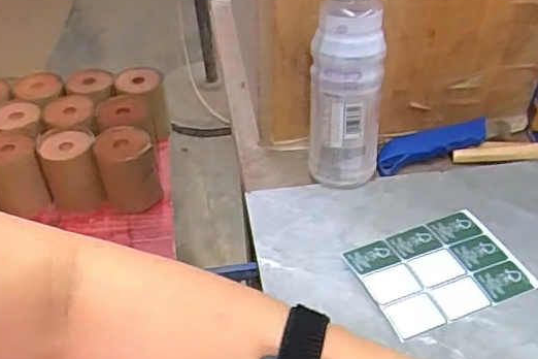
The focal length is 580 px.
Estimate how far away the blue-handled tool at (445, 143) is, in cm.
61.5
